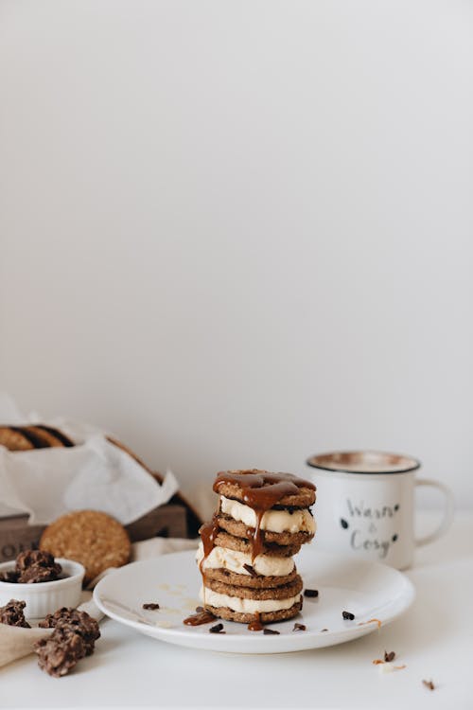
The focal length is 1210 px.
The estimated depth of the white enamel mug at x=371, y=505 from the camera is 92.0 centimetres.
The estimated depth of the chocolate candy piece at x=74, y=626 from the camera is 73.9 centimetres.
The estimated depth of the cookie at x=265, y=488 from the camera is 77.0 centimetres.
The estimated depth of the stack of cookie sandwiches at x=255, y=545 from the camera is 76.7 centimetres.
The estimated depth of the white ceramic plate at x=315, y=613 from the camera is 80.1 centimetres.
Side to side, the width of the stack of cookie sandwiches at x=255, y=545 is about 6.2 centimetres.
